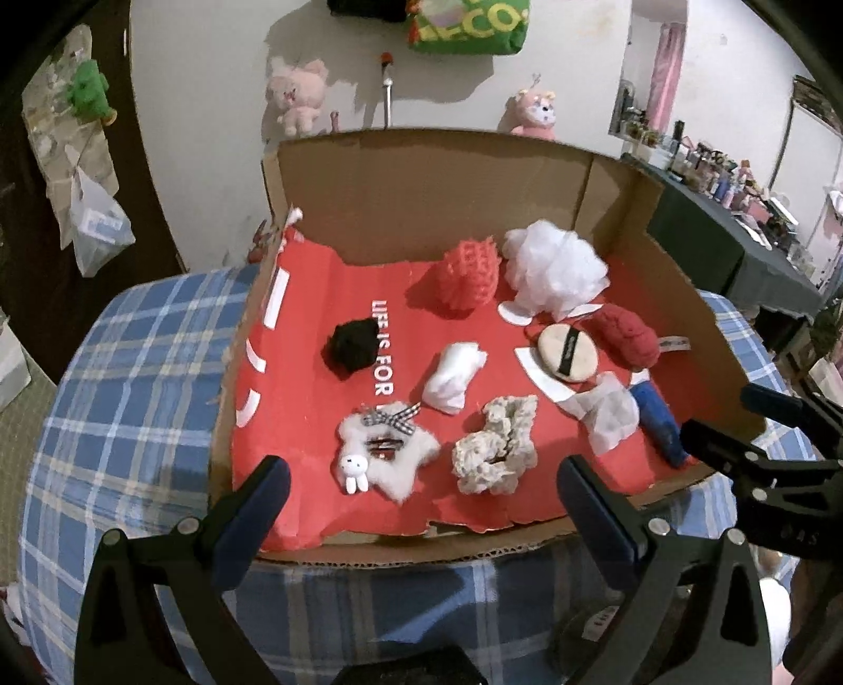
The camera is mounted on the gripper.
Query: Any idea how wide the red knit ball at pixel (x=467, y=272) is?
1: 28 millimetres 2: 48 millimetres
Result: 2
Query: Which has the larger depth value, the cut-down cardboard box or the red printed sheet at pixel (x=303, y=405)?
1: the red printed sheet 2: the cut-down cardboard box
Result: 2
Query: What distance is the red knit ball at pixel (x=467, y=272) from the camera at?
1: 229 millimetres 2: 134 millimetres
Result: 1
